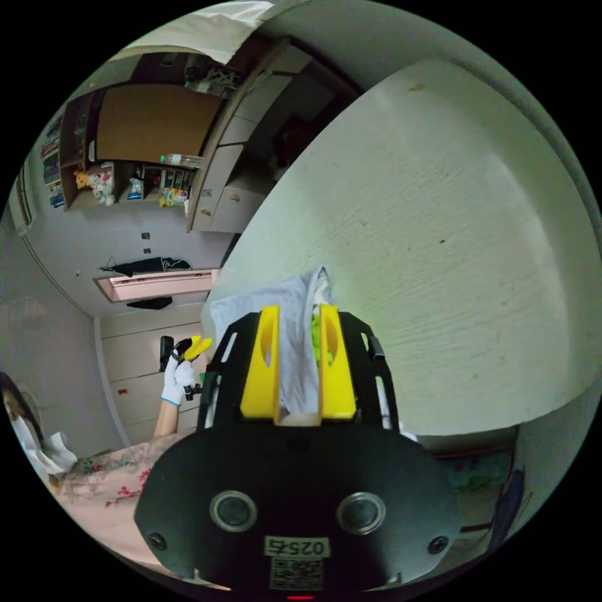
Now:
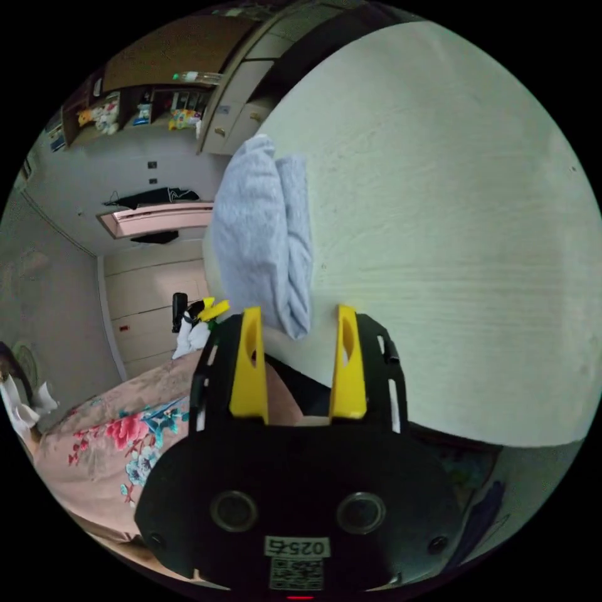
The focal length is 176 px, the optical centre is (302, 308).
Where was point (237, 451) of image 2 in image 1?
on the gripper
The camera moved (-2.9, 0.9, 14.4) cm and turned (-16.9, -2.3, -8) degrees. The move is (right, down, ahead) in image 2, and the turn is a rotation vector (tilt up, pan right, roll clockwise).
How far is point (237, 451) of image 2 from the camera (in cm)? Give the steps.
In image 1: it moves with the camera, so can't triangulate
Depth by eye ≈ 4.1 cm
